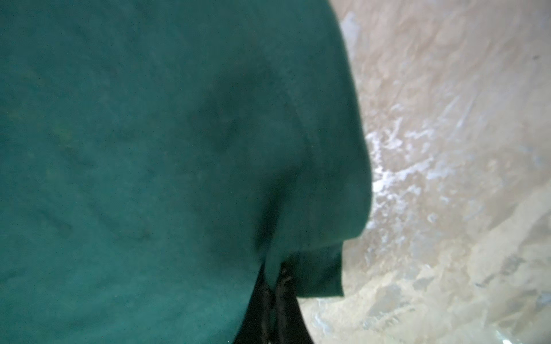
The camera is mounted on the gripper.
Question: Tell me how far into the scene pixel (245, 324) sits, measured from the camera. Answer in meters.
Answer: 0.061 m

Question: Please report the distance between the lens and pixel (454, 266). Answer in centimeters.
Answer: 9.1 cm

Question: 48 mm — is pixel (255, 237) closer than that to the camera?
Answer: No

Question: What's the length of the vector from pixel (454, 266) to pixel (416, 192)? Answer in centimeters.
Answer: 4.3 cm

